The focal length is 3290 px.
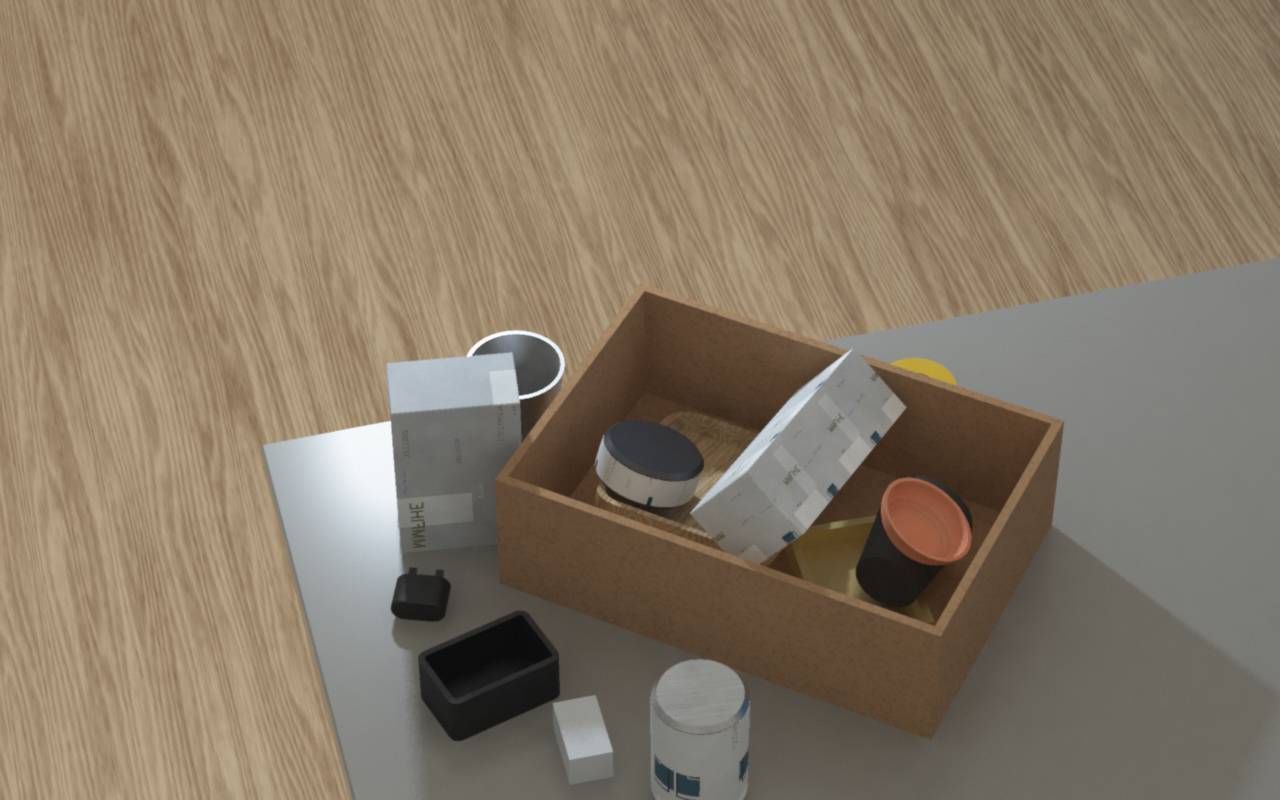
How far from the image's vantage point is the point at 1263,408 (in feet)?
9.266

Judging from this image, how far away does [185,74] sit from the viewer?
4.681 meters

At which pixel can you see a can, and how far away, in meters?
(649, 464), 2.630 meters

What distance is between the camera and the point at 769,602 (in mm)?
2539

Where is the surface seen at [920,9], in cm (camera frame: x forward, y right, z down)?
(478.6, 40.9, -56.9)

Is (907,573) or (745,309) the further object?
(745,309)

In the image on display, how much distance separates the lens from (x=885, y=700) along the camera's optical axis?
255.1 cm

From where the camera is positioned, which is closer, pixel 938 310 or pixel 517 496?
pixel 517 496

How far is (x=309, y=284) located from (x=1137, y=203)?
1.126m

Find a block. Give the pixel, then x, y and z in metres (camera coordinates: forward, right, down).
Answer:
[583,739], at (2.519, -0.043, 0.260)

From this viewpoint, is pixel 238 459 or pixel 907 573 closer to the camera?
pixel 907 573

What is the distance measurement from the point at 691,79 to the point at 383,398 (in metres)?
0.768

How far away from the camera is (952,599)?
2.501 meters

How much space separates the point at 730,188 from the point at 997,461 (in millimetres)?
1839

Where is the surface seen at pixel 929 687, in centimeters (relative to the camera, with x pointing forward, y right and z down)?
(251.7, 22.2, 22.0)

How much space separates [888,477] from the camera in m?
2.761

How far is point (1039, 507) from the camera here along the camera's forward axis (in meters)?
2.658

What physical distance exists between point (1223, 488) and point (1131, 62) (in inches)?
79.87

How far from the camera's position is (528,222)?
444.4 cm
